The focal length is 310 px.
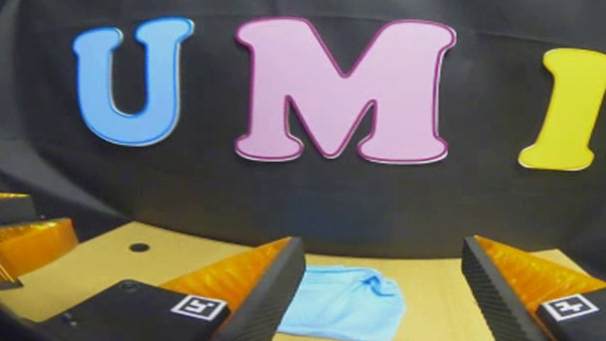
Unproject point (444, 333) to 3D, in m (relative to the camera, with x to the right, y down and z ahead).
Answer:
(0.193, 0.306, 0.373)

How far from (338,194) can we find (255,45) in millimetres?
309

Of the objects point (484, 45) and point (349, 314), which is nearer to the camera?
point (484, 45)

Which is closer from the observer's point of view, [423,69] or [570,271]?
[570,271]

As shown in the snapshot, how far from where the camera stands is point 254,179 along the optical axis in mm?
544

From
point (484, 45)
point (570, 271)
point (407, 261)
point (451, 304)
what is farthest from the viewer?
point (407, 261)

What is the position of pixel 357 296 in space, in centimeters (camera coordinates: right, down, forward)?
(8.3, 26.5, 50.7)

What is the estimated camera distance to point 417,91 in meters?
0.407

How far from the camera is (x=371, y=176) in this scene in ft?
1.622

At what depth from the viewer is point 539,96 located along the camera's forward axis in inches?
14.27

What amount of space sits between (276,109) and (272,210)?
8.80 inches

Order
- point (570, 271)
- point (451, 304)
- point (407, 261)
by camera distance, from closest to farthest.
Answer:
point (570, 271) → point (451, 304) → point (407, 261)

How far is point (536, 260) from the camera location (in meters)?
0.095

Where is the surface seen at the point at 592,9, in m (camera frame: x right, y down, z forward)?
(0.469, -0.301, 0.251)

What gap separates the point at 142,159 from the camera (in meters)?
0.589

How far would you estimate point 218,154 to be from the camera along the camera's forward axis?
533 mm

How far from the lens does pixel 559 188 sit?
0.431 metres

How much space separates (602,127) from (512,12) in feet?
1.029

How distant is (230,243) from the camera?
0.679 meters

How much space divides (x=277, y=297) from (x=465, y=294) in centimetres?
51.4

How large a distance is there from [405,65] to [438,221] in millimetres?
326

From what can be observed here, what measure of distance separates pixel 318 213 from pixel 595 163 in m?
0.565
